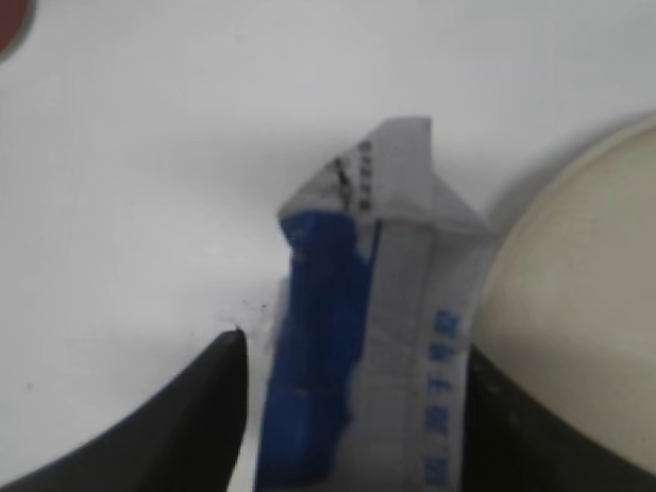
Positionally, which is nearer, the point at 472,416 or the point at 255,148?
the point at 472,416

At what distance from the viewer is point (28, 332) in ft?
0.514

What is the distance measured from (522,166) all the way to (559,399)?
0.074 m

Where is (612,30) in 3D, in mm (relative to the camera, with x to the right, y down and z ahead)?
(97, -73, 176)

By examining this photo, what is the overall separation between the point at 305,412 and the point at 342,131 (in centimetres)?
10.6

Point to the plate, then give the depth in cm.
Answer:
(584, 289), 16.5 cm

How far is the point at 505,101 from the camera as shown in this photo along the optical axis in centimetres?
17.3

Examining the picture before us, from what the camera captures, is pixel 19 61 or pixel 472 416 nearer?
pixel 472 416

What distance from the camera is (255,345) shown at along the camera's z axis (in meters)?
0.162

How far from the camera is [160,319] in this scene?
15.9cm

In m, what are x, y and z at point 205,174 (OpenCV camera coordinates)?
(-0.039, -0.023, 0.166)

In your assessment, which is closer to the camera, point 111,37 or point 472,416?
point 472,416

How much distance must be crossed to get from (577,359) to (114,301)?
143mm

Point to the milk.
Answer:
(360, 332)

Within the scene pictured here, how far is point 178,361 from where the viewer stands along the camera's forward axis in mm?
158

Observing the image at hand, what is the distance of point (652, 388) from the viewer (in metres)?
0.164

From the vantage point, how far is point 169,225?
16.3 cm

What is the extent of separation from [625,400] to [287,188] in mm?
124

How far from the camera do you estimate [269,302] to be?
6.44 inches
